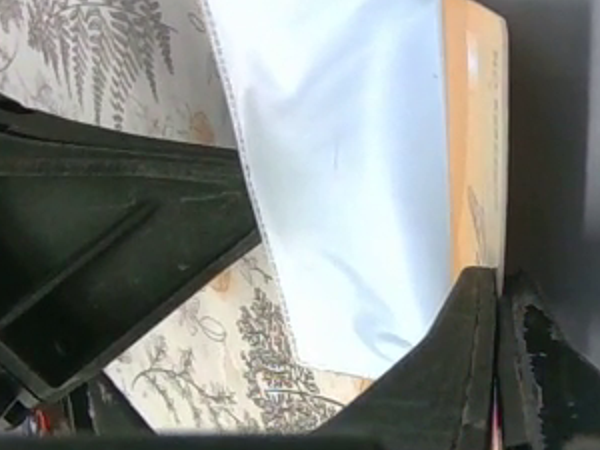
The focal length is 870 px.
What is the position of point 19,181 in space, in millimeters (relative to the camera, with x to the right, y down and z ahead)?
(-66, -11, 230)

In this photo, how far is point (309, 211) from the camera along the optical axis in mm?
207

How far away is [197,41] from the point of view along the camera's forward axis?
27.3 centimetres

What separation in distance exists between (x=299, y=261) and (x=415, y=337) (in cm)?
3.6

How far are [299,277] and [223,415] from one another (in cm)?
12.8

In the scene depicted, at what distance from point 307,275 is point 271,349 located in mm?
71

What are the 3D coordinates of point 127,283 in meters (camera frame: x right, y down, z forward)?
(-0.042, 0.014, 0.237)

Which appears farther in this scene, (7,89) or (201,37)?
(7,89)

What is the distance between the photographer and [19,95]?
1.498 feet

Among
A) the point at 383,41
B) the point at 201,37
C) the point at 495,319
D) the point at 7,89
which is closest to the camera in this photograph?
the point at 495,319

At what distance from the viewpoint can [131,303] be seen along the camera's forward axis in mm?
239

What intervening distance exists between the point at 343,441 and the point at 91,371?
8.27 inches

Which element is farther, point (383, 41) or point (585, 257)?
point (383, 41)

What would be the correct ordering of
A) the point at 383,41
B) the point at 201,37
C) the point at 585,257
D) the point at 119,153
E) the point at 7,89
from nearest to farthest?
the point at 585,257 < the point at 383,41 < the point at 119,153 < the point at 201,37 < the point at 7,89

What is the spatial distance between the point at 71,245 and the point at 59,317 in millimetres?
20

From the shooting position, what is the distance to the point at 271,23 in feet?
0.637

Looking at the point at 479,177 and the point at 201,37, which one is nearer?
the point at 479,177

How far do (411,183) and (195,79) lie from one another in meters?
0.117

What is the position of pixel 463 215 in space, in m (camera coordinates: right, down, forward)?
(0.031, -0.002, 0.164)

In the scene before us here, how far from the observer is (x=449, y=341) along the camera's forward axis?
10.6 centimetres

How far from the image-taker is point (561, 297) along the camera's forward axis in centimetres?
14.5

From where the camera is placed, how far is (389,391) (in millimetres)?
92

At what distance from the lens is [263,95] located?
0.665 feet
